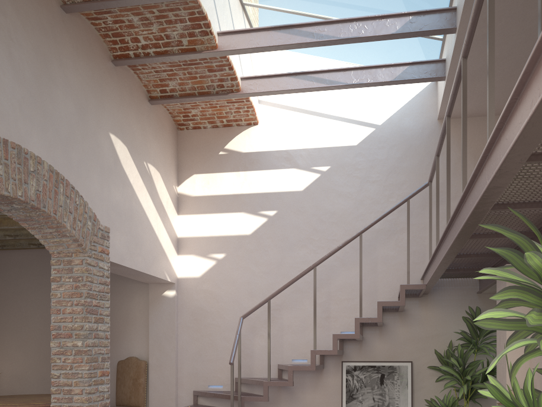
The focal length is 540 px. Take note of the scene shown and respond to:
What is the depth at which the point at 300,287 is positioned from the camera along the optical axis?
23.4 ft

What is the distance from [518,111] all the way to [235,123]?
5.93m

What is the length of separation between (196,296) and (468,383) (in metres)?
3.75

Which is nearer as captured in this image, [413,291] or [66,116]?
[66,116]

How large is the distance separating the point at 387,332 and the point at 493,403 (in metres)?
1.59

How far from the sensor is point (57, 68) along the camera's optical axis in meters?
5.28

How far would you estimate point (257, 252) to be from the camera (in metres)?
7.38

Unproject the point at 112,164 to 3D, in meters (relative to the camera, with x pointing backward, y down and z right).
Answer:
(-6.06, -0.38, -1.66)

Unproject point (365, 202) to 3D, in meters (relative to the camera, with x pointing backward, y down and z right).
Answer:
(-7.26, -0.01, 1.23)

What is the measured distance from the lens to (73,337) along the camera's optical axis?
5120 millimetres

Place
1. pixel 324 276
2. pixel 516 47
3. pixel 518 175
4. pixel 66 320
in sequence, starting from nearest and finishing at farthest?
pixel 518 175 → pixel 66 320 → pixel 516 47 → pixel 324 276

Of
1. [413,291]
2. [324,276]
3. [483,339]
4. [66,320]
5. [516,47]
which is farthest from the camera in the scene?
[324,276]

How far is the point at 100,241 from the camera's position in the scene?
558 cm

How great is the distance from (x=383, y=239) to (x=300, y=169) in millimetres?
1467

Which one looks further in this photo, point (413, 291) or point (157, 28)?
point (413, 291)

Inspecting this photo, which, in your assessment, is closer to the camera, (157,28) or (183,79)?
(157,28)

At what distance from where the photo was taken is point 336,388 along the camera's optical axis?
6673 millimetres

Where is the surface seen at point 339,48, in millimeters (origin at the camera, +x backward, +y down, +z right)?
(-7523, -1872, 868)

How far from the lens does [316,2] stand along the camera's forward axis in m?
6.77

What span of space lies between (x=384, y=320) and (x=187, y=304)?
2.70m

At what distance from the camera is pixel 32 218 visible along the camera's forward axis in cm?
489

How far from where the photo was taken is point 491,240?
4.57 metres

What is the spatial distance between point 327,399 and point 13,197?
4.35m
